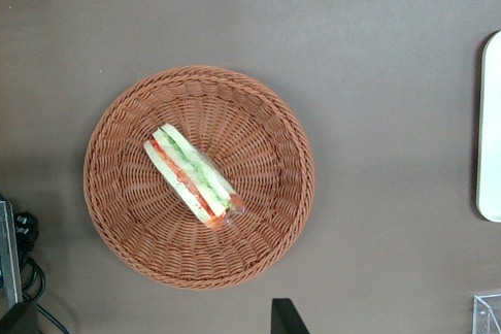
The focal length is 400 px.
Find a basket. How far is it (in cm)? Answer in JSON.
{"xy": [229, 113], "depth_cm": 52.7}
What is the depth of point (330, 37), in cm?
51.9
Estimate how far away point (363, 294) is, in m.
0.603
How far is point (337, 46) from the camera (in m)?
0.521
